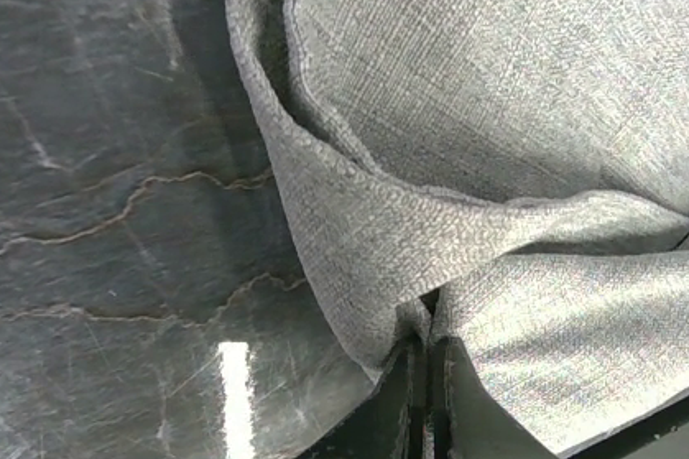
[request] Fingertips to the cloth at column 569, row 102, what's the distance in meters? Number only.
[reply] 0.063
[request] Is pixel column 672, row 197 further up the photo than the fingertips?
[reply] yes
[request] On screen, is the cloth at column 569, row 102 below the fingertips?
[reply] no
